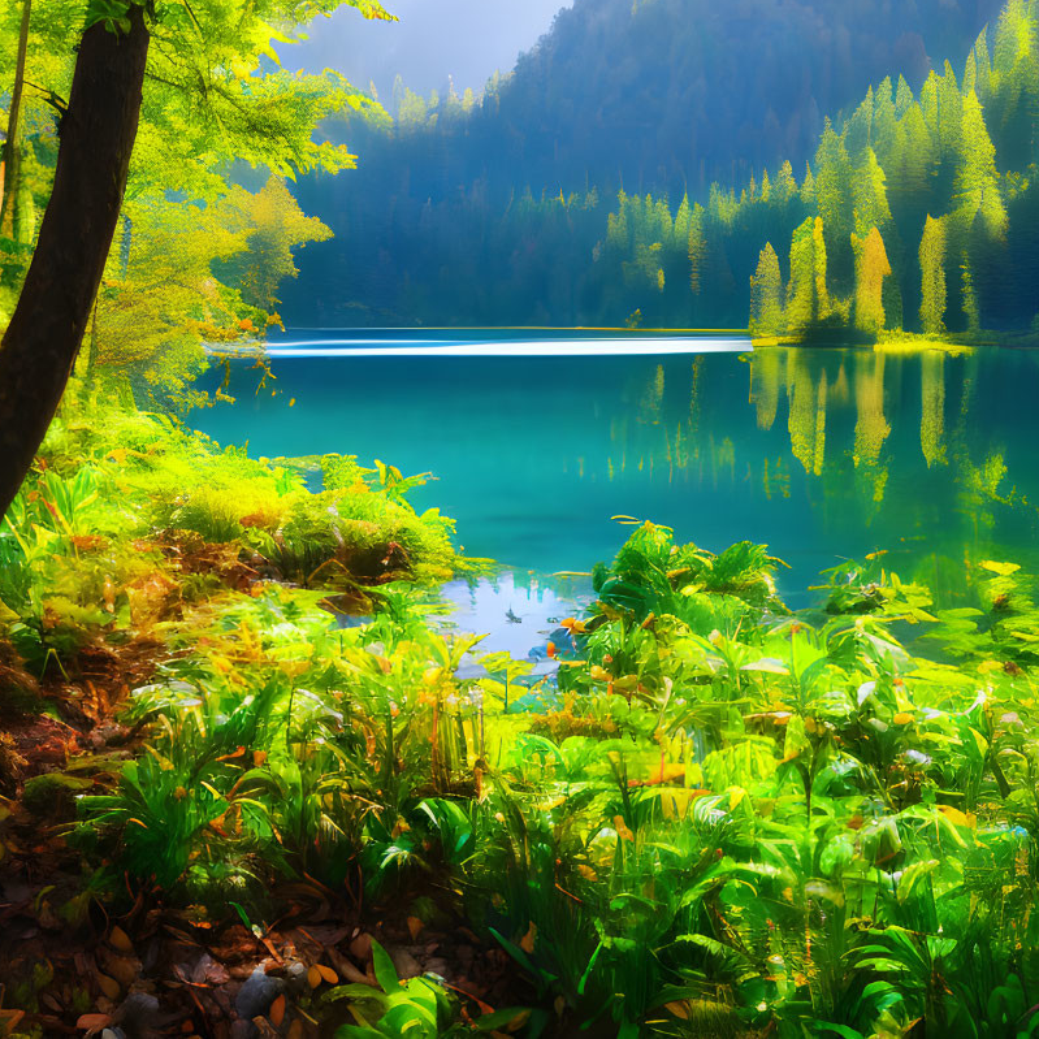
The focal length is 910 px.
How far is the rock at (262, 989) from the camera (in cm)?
244.5
